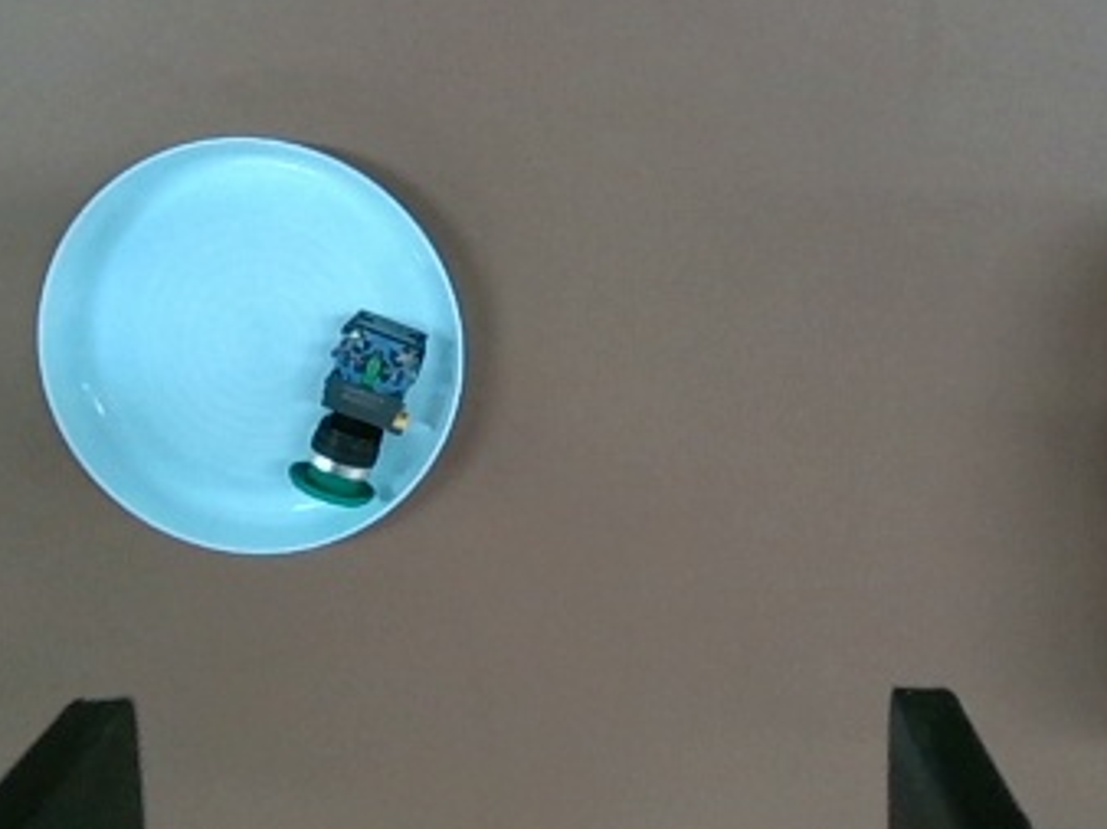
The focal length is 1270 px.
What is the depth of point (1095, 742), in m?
0.58
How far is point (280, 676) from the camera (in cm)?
58.3
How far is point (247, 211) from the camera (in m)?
0.55
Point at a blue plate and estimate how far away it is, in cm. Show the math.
Pixel: (211, 273)
Edges: (40, 345), (460, 345)
Size in pixels = 460 - 40 = 420 px
Actual size ≈ 18.0 cm
Distance = focal length × actual size / size in pixels = 1270 × 18.0 / 420 = 54.4 cm
